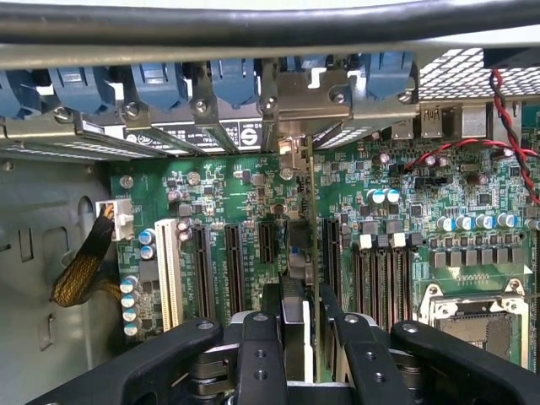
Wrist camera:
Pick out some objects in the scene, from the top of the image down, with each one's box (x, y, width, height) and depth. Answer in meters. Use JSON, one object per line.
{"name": "blue plastic clip", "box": [360, 52, 53, 48], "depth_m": 0.086}
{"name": "blue plastic clip", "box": [211, 59, 46, 50], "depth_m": 0.085}
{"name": "blue plastic clip", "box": [132, 62, 56, 49], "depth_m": 0.085}
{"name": "blue plastic clip", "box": [49, 67, 67, 48], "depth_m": 0.084}
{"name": "red and black wire", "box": [404, 69, 136, 136], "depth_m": 0.095}
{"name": "blue plastic clip", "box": [0, 70, 41, 50], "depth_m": 0.085}
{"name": "green motherboard", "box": [111, 139, 429, 231], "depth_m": 0.216}
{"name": "white power connector", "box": [95, 198, 39, 43], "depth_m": 0.191}
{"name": "black memory slot", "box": [322, 218, 20, 87], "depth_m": 0.207}
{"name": "white PCI slot", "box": [154, 219, 29, 113], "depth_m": 0.199}
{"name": "black memory slot", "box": [258, 222, 17, 42], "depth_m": 0.207}
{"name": "black memory slot", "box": [224, 224, 22, 92], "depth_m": 0.204}
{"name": "black memory slot", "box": [193, 225, 23, 94], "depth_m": 0.207}
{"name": "black memory slot", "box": [353, 243, 18, 71], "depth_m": 0.211}
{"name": "black memory slot", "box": [400, 248, 13, 73], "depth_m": 0.212}
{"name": "black memory slot", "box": [388, 249, 17, 78], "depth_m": 0.215}
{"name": "black memory slot", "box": [368, 250, 22, 80], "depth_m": 0.211}

